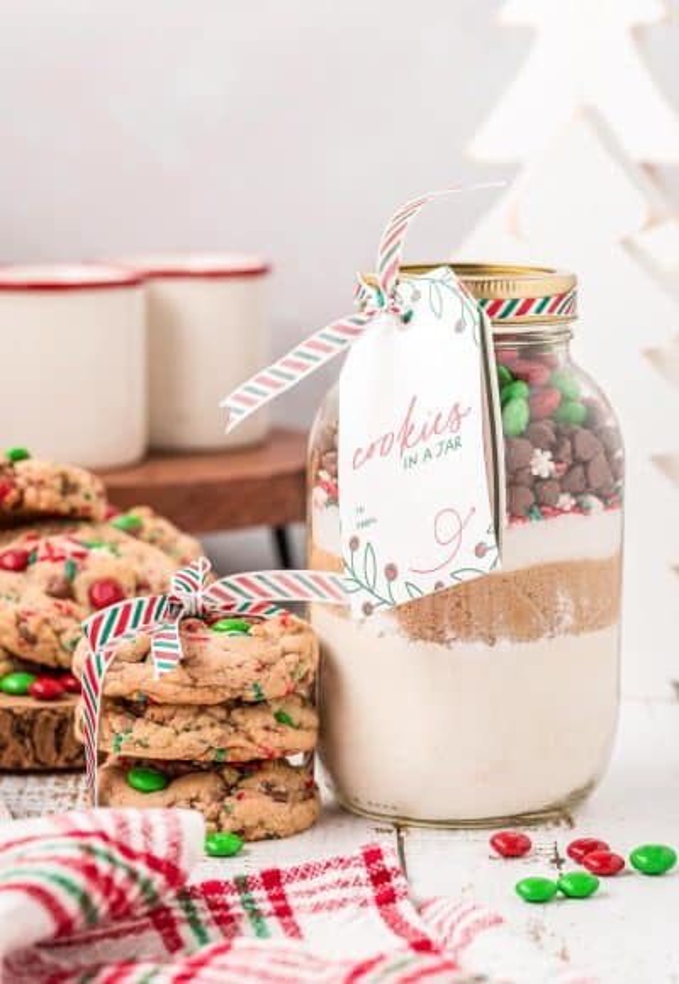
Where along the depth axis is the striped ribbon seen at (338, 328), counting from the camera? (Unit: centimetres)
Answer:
80.8
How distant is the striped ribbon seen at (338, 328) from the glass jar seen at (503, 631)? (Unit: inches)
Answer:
4.2
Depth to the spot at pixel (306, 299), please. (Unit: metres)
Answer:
1.448
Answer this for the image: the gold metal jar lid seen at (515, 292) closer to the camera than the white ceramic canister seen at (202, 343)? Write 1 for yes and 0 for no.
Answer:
1
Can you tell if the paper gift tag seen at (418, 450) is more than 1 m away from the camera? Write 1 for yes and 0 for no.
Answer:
0
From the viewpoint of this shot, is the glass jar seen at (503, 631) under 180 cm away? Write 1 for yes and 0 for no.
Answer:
1
